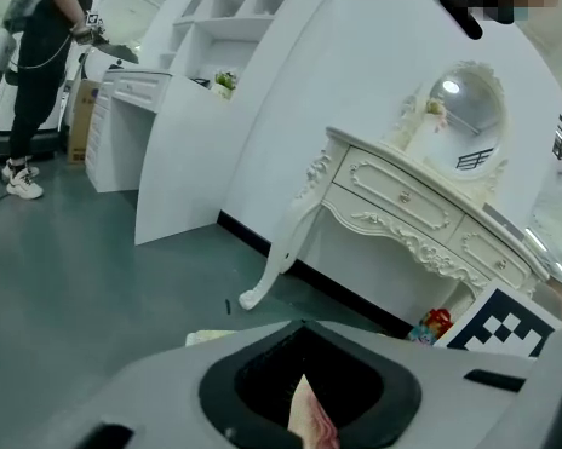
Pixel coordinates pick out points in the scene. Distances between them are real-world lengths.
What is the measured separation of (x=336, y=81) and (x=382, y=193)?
0.77m

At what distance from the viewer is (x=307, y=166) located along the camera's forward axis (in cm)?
95.8

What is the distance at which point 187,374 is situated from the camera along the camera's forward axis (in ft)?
0.17

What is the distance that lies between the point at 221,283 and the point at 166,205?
1.510 feet

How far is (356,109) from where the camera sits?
2.624 feet

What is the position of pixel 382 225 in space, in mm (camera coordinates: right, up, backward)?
(288, -2, -474)

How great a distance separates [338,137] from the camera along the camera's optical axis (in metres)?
0.48

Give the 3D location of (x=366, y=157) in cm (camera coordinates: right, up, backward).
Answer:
(23.1, 18.6, -45.3)

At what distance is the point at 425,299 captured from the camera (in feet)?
2.66

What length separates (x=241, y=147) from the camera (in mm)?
1065

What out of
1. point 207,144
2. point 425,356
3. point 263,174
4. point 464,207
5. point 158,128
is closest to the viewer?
point 425,356

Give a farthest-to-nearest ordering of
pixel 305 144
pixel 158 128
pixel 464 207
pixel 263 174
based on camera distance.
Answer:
pixel 263 174
pixel 305 144
pixel 158 128
pixel 464 207

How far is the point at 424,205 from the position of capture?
0.42 metres

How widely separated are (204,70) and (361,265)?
1.76m

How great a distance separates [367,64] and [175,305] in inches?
56.37

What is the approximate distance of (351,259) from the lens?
0.96m

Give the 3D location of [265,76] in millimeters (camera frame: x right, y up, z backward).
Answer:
(-102, 819, -864)

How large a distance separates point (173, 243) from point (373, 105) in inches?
49.11

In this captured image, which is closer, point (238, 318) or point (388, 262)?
point (238, 318)

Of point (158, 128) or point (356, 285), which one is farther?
point (356, 285)

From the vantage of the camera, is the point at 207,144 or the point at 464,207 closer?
the point at 464,207

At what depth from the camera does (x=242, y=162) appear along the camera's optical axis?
1110 millimetres

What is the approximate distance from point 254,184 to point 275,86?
60.5 centimetres
